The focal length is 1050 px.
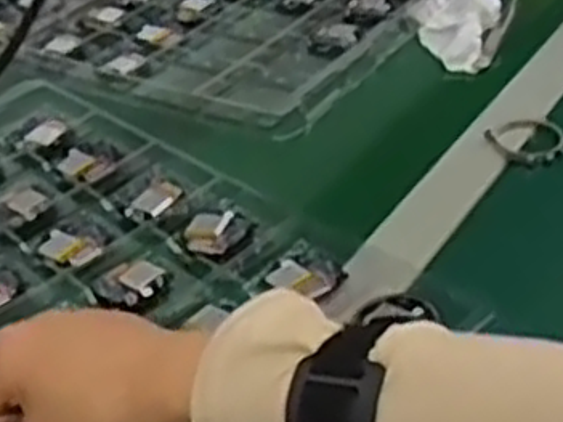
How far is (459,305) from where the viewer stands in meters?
0.527

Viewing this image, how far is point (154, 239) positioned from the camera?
62.6 cm

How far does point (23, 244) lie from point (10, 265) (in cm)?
2.2

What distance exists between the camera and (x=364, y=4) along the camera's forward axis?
2.890 ft

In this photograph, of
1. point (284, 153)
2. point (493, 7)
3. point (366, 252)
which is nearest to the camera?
point (366, 252)

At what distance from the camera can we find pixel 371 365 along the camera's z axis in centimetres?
34.6

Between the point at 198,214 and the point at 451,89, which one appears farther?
the point at 451,89

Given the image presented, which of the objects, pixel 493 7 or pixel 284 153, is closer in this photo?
pixel 284 153

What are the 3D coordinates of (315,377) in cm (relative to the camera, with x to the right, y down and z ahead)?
(1.1, 5.6, 35.2)

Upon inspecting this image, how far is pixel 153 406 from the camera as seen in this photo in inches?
15.98

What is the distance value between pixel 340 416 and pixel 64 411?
0.128 meters

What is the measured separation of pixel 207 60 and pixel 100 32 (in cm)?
12.1

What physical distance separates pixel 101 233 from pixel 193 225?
5.8 cm

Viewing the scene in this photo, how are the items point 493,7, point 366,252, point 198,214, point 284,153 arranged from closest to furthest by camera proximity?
1. point 366,252
2. point 198,214
3. point 284,153
4. point 493,7

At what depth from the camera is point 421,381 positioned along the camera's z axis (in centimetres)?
33.0

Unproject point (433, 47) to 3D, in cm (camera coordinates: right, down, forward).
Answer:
(11.9, -12.8, 81.1)

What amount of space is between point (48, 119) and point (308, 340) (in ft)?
1.441

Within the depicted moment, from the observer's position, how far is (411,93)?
0.793 m

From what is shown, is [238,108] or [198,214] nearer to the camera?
[198,214]

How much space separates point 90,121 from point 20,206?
0.310ft

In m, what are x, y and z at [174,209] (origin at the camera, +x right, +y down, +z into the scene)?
(-0.067, -0.001, 0.655)

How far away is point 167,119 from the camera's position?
0.768 meters

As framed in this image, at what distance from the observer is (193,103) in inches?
30.14
